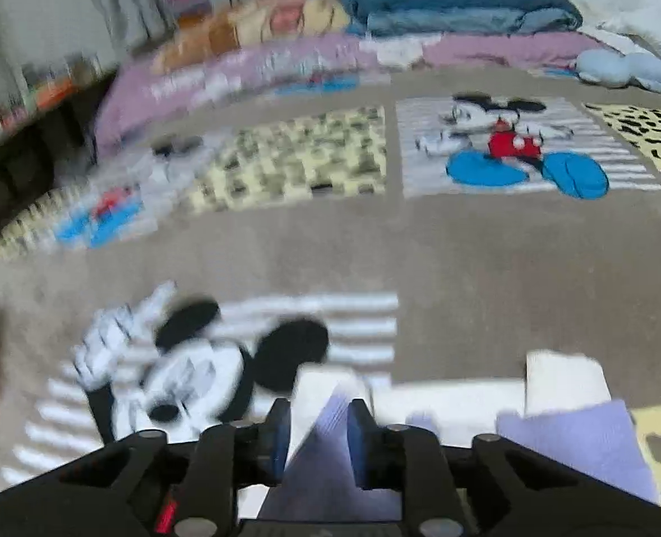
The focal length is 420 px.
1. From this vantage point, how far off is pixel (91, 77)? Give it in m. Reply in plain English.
Pixel (91, 77) appears at a camera distance of 1.361 meters.
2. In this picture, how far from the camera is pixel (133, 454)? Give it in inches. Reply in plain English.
Pixel (133, 454) is at a depth of 2.8 inches.
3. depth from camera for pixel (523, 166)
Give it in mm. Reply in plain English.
The distance between the lens and pixel (523, 166) is 424 millimeters.
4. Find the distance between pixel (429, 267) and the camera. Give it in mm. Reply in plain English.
In camera coordinates, pixel (429, 267) has a depth of 321 millimeters.
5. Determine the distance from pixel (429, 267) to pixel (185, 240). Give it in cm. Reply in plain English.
distance from pixel (429, 267) to pixel (185, 240) is roughly 27.4 centimeters
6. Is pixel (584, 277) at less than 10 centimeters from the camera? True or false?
false
